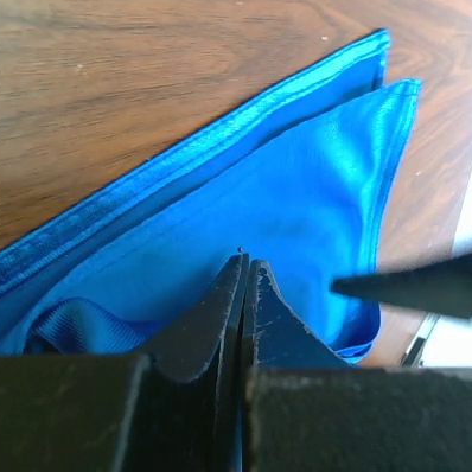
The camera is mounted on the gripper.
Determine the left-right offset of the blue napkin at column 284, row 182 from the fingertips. right by 12 millimetres
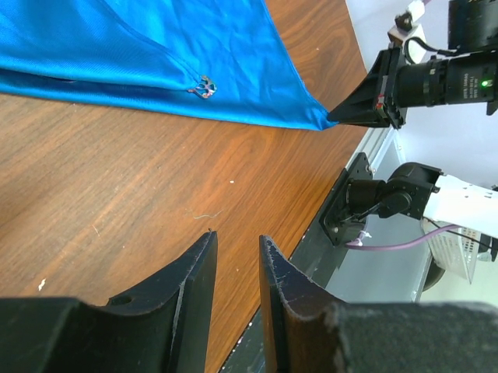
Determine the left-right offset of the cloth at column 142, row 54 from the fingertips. left by 91 millimetres
